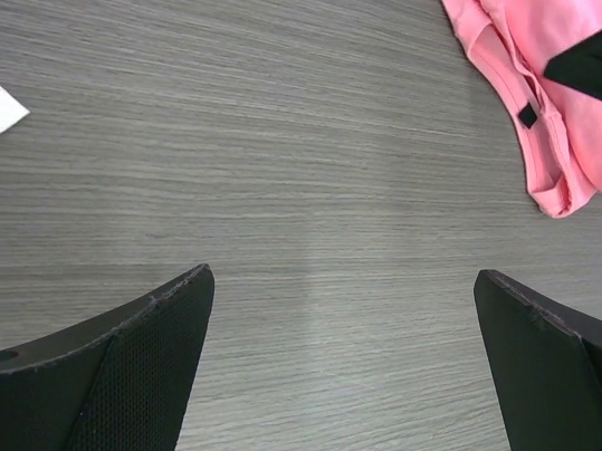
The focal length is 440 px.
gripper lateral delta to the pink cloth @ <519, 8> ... Right 5.6 in
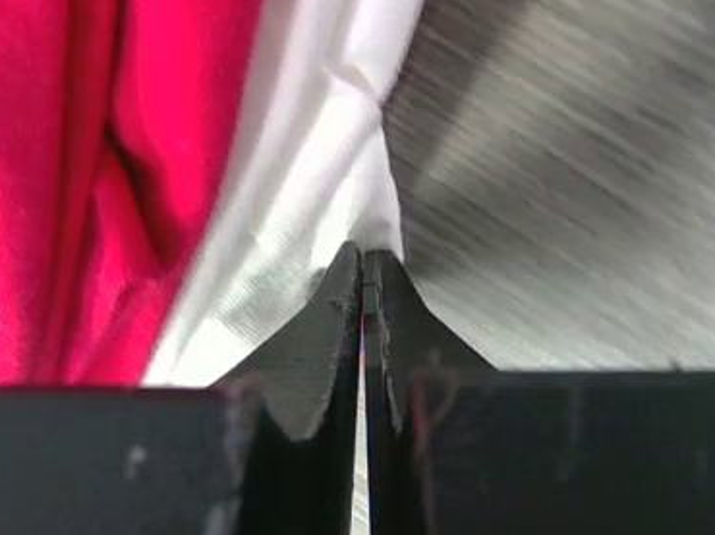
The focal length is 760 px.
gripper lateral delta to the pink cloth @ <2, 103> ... Left 1.3 in
